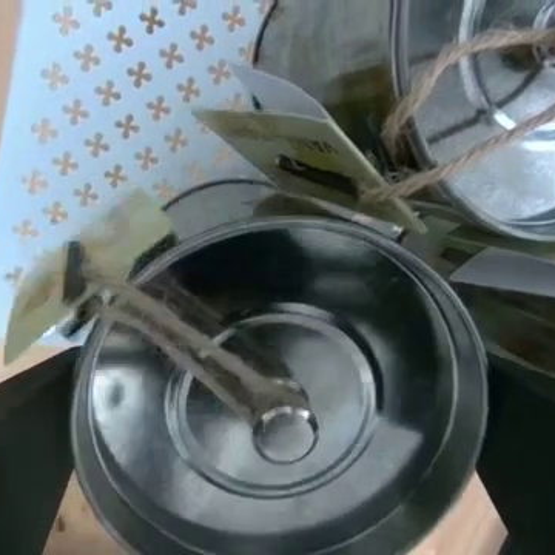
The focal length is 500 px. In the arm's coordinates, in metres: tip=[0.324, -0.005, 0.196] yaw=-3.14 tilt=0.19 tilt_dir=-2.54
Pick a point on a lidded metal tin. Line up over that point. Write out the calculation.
Lidded metal tin: pixel (275, 384)
Spot straight below the gripper: (273, 366)
Gap right in the image ≈ -0.005 m
Gap up in the image ≈ 0.006 m, after correcting for the viewing angle (in raw pixels, the point is below the landing spot)
Image right, in the arm's axes = (cos(yaw), sin(yaw)) = (cos(-3.14), sin(-3.14)) = (-1.000, -0.002)
Image up, in the arm's axes = (-sin(yaw), cos(yaw)) = (0.002, -1.000)
Move = gap right × image right + gap up × image up = -0.005 × (-1.000, -0.002) + 0.006 × (0.002, -1.000) = (0.005, -0.006) m
New position = tip + move = (0.324, -0.005) + (0.005, -0.006) = (0.329, -0.011) m
Length of the move = √(0.005² + (-0.006)²) = 0.008 m
Lined up to begin with (within 0.02 m)? 0.008 < 0.02, so yes
